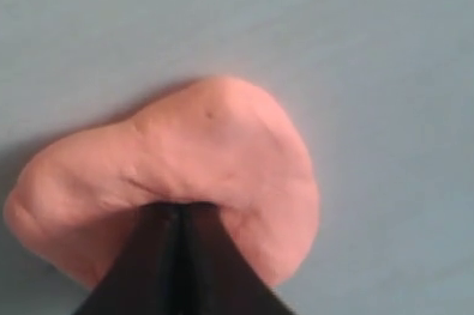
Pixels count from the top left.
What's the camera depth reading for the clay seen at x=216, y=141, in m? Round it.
0.11 metres.
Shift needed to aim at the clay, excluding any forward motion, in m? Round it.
Right by 0.01 metres, then up by 0.02 metres.
